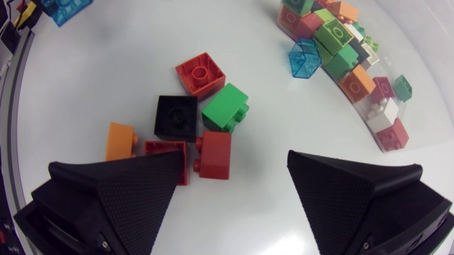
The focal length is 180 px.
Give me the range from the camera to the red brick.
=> 114 millimetres
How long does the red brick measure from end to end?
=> 31 millimetres
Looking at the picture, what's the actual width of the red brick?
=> 19 millimetres
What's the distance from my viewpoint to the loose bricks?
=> 132 millimetres
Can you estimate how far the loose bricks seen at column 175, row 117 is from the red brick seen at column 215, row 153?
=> 43 millimetres
